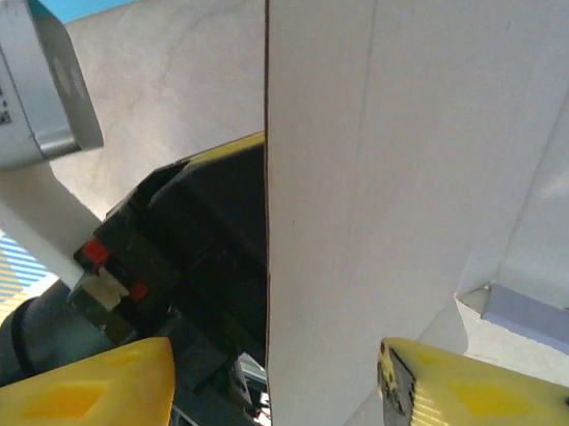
does the camera sit more than 7 centimetres from the point at 131,258
Options: Yes | No
Answer: Yes
does the camera sit more than 9 centimetres from the point at 22,357
Options: Yes | No
Answer: Yes
does the camera sit more than 18 centimetres from the point at 148,401
Options: No | Yes
Answer: No
does the camera sit more than 20 centimetres from the point at 202,270
Options: No | Yes
Answer: No
does the camera sit more than 26 centimetres from the point at 236,211
Options: Yes | No
Answer: No
